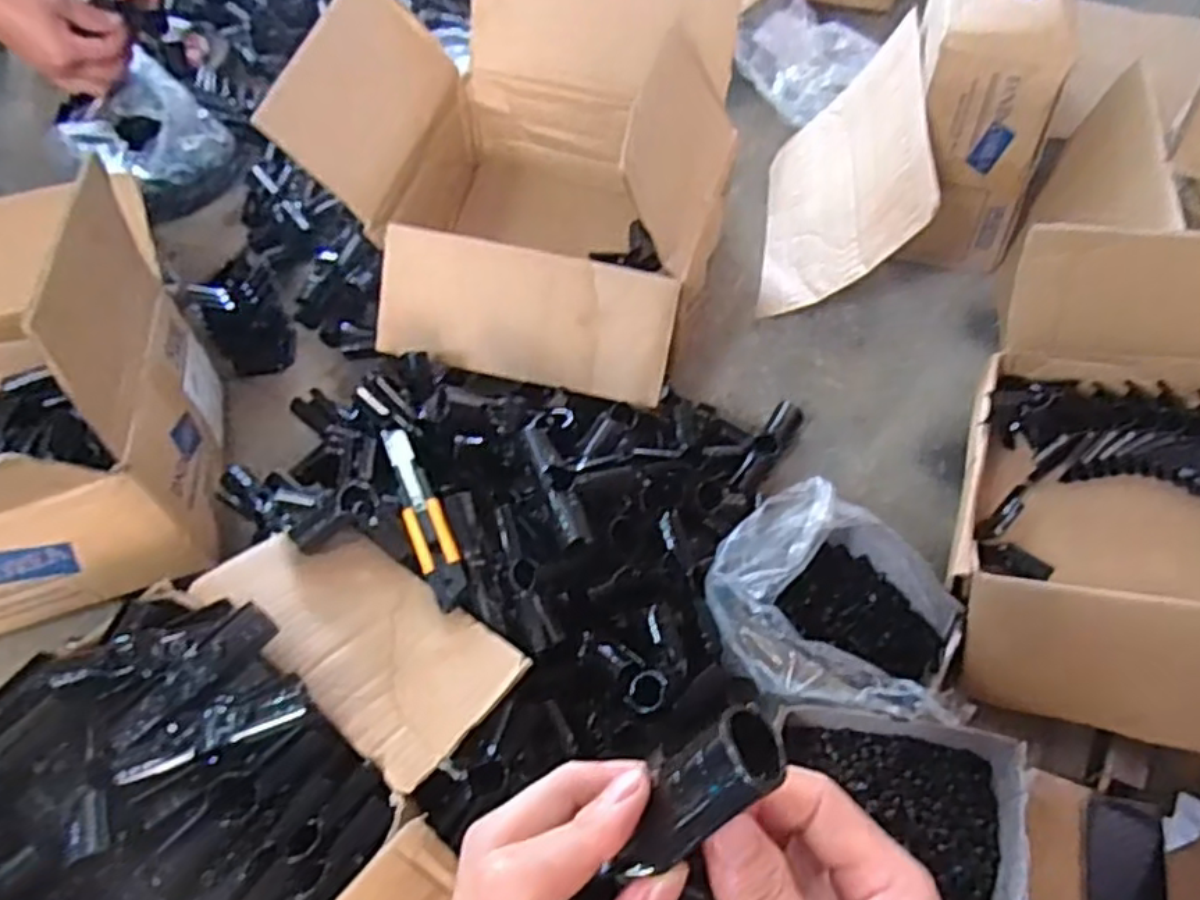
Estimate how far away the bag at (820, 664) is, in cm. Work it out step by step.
Opposite edges: (707, 607), (958, 607)
True span ~ 23.2 cm
Span in pixels = 958 - 707 = 251 px
Focal length ~ 830 px
Depth = focal length * true span / span in pixels = 830 * 23.2 / 251 = 76.7 cm
